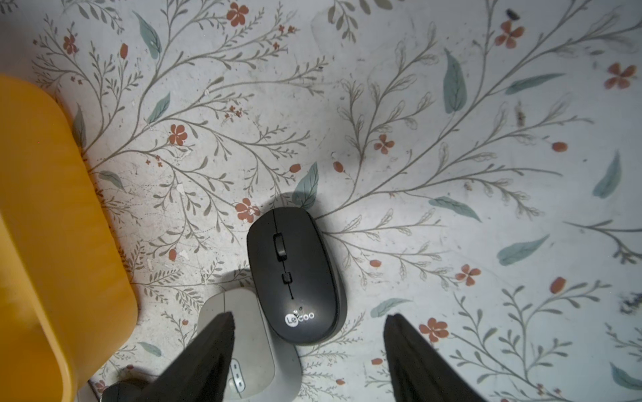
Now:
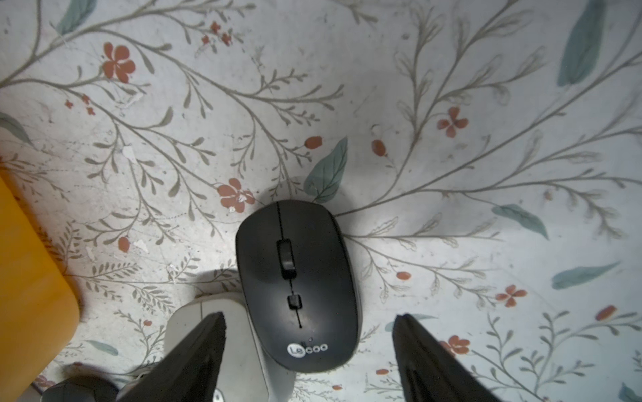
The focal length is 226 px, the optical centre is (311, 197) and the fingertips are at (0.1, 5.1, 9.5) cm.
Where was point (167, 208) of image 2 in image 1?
[202, 224]
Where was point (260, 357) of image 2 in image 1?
[267, 334]
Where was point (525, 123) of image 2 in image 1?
[433, 138]
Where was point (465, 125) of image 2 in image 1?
[393, 145]
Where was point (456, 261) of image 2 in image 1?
[414, 246]
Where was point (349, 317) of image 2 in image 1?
[328, 288]
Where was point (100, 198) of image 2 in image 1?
[160, 221]
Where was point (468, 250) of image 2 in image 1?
[421, 237]
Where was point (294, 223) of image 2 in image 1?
[284, 222]
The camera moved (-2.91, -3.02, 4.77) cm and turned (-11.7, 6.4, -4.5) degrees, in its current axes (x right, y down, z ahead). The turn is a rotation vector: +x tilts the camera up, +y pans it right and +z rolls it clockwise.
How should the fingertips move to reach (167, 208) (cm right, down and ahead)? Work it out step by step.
Match in image 1: (202, 224)
Lens distortion: small
Without the rotation = (202, 224) rotated by (11.7, -6.4, 4.5) degrees = (169, 168)
Disparity in y = 168 - 208 = -40 px
Pixels from centre = 168 - 197 = -29 px
Depth = (focal length * move down - pixels from centre * move ahead) / disparity = (226 * (-3.02) - (-29) * 4.77) / (-40) = (-682.52 - (-138.33)) / (-40) = -544.19 / (-40) = 13.6 cm
Right of the camera = (x - centre x) * depth / focal length = (167 - 311) * 13.6 / 226 = -8.7 cm
Down from the camera = (y - centre y) * depth / focal length = (208 - 197) * 13.6 / 226 = 0.7 cm
Offset = (right, down, depth) - fingertips = (-8.7, 0.7, 13.6) - (0.1, 5.1, 9.5) = (-8.8, -4.4, 4.1) cm
Is that point where the fingertips would close? no
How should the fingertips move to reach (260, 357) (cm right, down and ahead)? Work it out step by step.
Match in image 1: (267, 334)
Lens distortion: small
Without the rotation = (267, 334) rotated by (11.7, -6.4, 4.5) degrees = (237, 276)
Disparity in y = 276 - 357 = -81 px
Pixels from centre = 276 - 197 = 79 px
Depth = (focal length * move down - pixels from centre * move ahead) / disparity = (226 * (-3.02) - 79 * 4.77) / (-81) = (-682.52 - 376.83) / (-81) = -1059.35 / (-81) = 13.1 cm
Right of the camera ≈ -3.0 cm
Down from the camera ≈ 8.7 cm
Offset = (right, down, depth) - fingertips = (-3.0, 8.7, 13.1) - (0.1, 5.1, 9.5) = (-3.1, 3.6, 3.6) cm
Is that point where the fingertips would close? no
